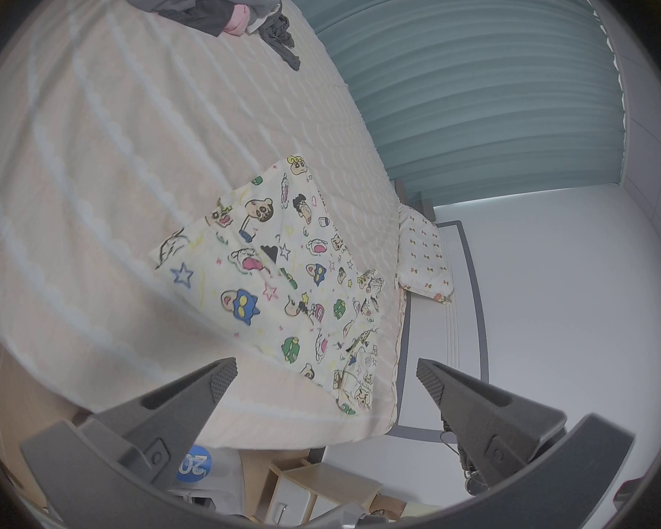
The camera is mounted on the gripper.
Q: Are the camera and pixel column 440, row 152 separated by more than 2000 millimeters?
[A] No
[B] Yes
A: A
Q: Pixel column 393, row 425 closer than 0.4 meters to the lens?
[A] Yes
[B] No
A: B
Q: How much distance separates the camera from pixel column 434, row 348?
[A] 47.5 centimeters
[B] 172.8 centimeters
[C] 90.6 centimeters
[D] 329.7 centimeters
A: C
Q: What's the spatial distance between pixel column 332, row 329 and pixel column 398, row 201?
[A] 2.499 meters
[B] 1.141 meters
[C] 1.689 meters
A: B
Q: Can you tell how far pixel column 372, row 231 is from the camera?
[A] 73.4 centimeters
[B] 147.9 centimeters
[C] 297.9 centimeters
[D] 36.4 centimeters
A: A
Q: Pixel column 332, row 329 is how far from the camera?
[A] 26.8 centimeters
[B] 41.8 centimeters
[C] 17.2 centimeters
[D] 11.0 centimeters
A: B
